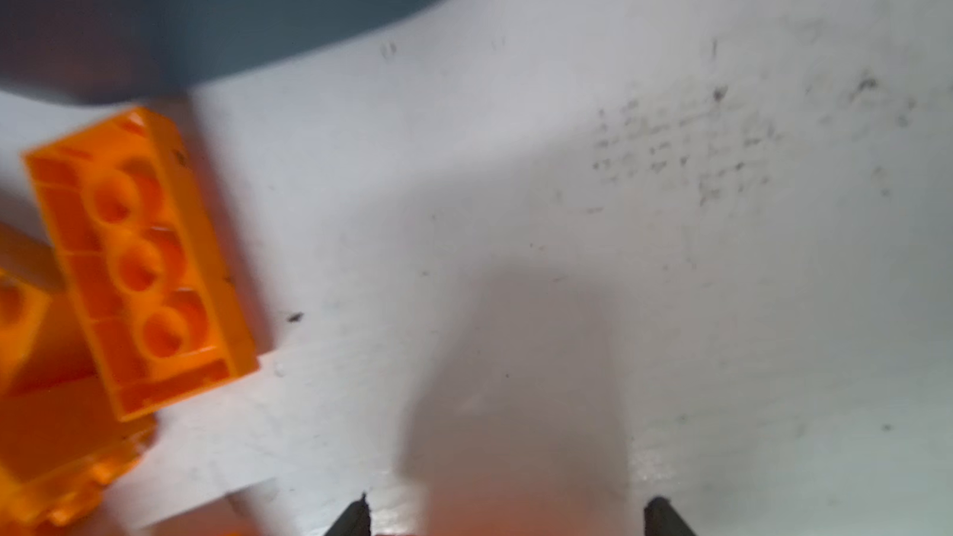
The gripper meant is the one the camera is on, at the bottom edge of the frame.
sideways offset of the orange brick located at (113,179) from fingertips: left 10 centimeters
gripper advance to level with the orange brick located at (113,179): 4 centimeters
